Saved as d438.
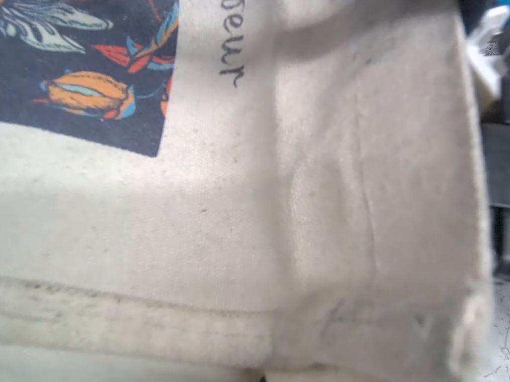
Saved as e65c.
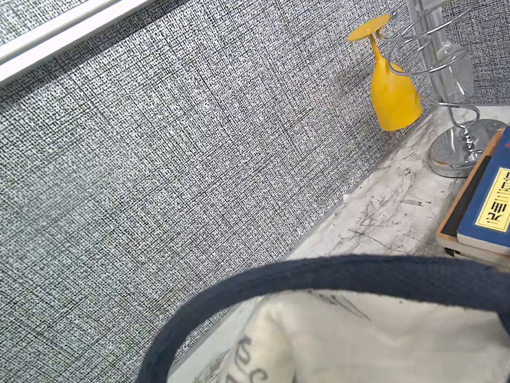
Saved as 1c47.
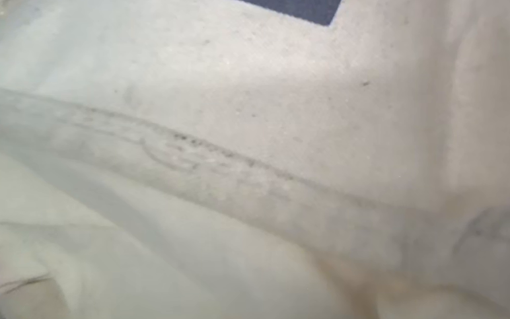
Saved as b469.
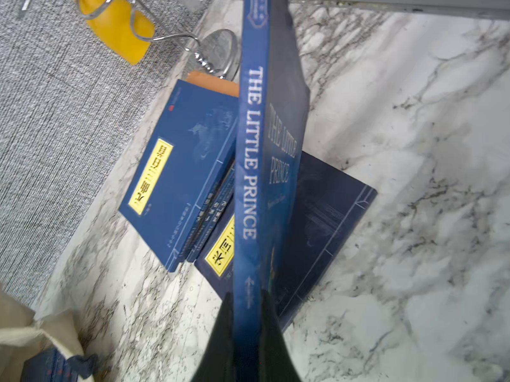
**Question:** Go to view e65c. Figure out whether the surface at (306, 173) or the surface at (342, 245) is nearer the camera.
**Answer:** the surface at (342, 245)

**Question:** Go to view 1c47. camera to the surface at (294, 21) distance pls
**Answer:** 4.4 inches

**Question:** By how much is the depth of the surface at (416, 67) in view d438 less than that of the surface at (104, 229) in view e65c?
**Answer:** 18.5 inches

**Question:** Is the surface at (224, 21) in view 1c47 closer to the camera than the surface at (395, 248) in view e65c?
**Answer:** yes

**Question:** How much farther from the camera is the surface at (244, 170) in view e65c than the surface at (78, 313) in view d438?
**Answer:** 20.4 inches

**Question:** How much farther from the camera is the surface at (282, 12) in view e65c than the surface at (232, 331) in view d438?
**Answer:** 19.2 inches

